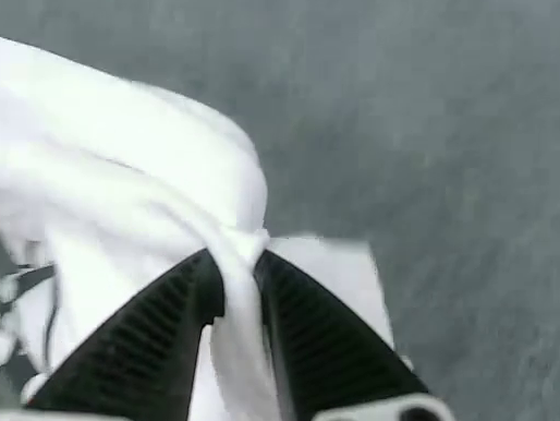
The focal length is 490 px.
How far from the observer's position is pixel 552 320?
30.1 centimetres

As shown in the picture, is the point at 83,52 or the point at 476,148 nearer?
the point at 83,52

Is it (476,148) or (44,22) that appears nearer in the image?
(44,22)

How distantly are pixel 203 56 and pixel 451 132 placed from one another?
15.0cm

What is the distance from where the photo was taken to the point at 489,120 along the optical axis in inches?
11.82

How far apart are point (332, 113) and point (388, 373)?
0.203m

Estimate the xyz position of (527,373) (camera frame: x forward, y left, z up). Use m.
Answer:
(0.294, -0.143, -0.094)

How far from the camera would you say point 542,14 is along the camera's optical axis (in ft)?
1.034

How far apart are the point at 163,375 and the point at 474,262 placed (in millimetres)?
241

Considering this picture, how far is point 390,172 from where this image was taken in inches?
11.08

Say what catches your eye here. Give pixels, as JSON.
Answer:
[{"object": "white shirt", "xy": [142, 176]}]

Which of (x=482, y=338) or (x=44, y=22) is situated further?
(x=482, y=338)

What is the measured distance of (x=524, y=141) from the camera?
30.5cm

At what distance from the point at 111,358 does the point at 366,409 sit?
0.046 m

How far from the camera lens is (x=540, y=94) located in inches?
12.24

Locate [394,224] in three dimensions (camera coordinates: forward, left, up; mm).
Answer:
(280, -64, -8)

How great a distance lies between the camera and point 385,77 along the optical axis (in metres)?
0.285

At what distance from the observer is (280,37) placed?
27.1 centimetres
